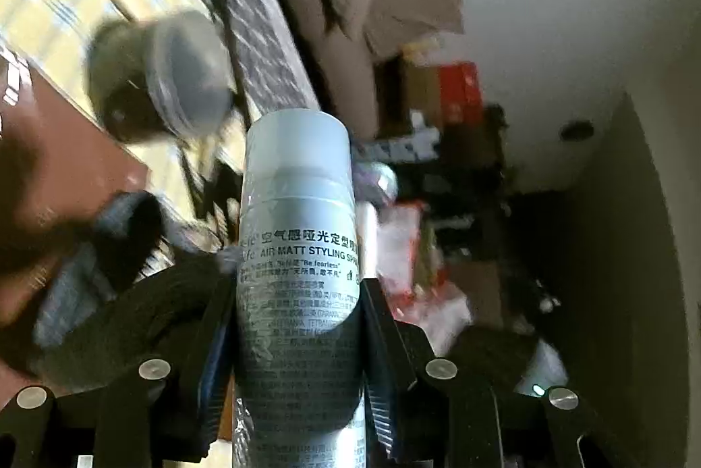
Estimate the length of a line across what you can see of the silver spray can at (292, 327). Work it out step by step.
Physical size ≈ 3.0 cm
Edge pixels: (239, 327), (357, 327)
Size in pixels = 357 − 239 = 118 px
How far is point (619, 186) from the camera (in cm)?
270.2
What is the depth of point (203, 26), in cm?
24.4
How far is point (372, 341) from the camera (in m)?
0.094
